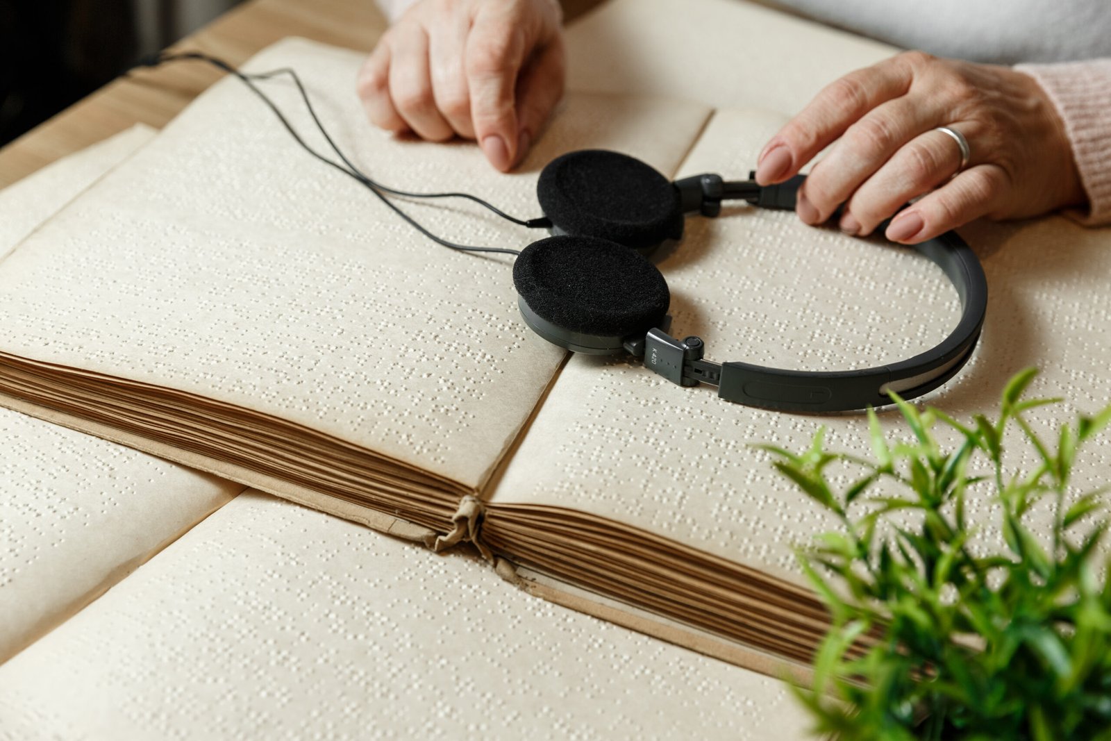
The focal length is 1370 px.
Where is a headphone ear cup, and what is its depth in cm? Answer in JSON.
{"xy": [589, 292], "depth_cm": 54.9}
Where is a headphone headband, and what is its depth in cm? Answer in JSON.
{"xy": [825, 383], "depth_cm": 51.9}
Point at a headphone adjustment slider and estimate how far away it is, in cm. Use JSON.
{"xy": [679, 359], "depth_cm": 53.1}
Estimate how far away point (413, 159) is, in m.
0.658
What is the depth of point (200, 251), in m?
0.585
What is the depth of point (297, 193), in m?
0.623
